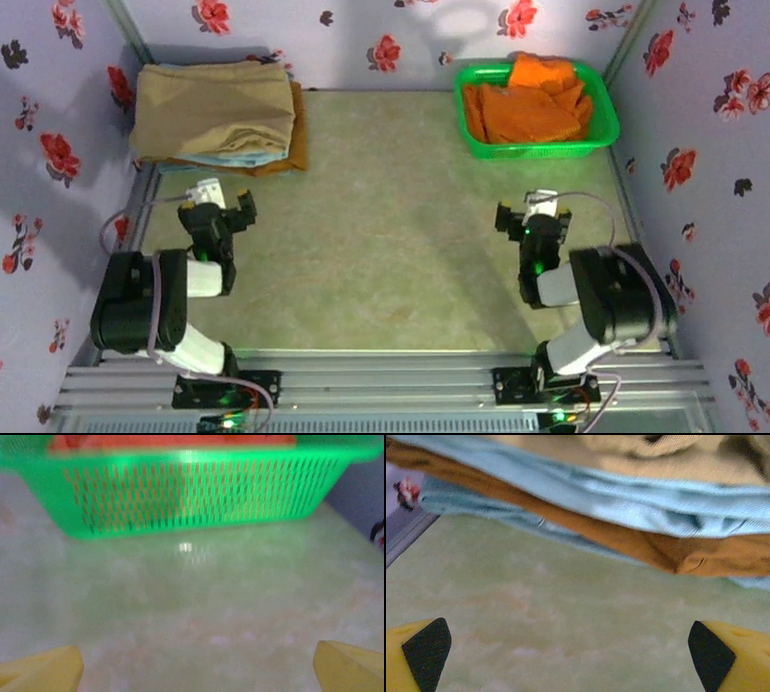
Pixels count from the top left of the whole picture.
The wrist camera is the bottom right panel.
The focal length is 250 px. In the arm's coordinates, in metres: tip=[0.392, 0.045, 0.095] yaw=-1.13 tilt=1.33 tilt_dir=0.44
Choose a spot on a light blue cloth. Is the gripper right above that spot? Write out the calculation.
Light blue cloth: pixel (617, 497)
Where the gripper would land: (569, 686)
Offset right in the picture ≈ 0.032 m
Offset up in the picture ≈ 0.096 m
Picture right, in the arm's axes = (cos(yaw), sin(yaw)) = (cos(-1.13), sin(-1.13)) = (0.427, -0.904)
Picture up, in the arm's axes = (-sin(yaw), cos(yaw)) = (0.904, 0.427)
Move = offset right × picture right + offset up × picture up = 0.032 × (0.427, -0.904) + 0.096 × (0.904, 0.427) = (0.100, 0.012) m
Target = tip + move = (0.392, 0.045) + (0.100, 0.012) = (0.492, 0.057) m
Distance to move = √(0.100² + 0.012²) = 0.101 m
Lined up (within 0.02 m)? 0.101 ≥ 0.02, so no
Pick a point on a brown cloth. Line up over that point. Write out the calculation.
Brown cloth: pixel (629, 542)
Where the gripper would land: (569, 686)
Offset right in the picture ≈ 0.046 m
Offset up in the picture ≈ 0.093 m
Picture right, in the arm's axes = (cos(yaw), sin(yaw)) = (cos(-1.13), sin(-1.13)) = (0.427, -0.904)
Picture up, in the arm's axes = (-sin(yaw), cos(yaw)) = (0.904, 0.427)
Move = offset right × picture right + offset up × picture up = 0.046 × (0.427, -0.904) + 0.093 × (0.904, 0.427) = (0.104, -0.002) m
Target = tip + move = (0.392, 0.045) + (0.104, -0.002) = (0.496, 0.043) m
Distance to move = √(0.104² + (-0.002)²) = 0.104 m
Lined up before moving (within 0.02 m)? 0.104 ≥ 0.02, so no
